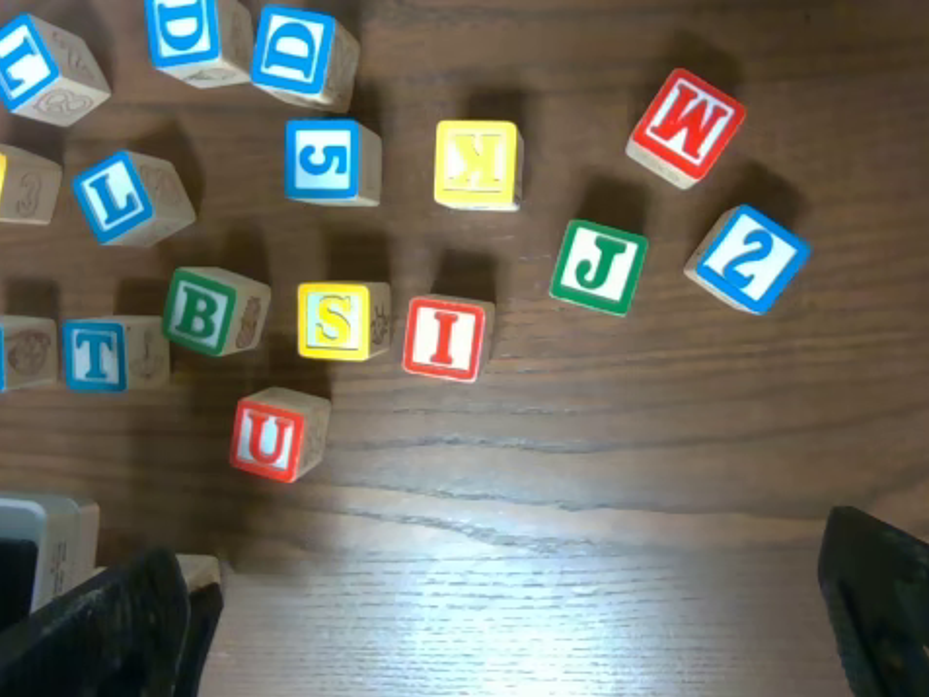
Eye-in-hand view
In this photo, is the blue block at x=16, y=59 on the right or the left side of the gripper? left
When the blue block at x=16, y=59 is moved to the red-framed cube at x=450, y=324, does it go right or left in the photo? right
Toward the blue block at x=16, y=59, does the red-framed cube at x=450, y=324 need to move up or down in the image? up
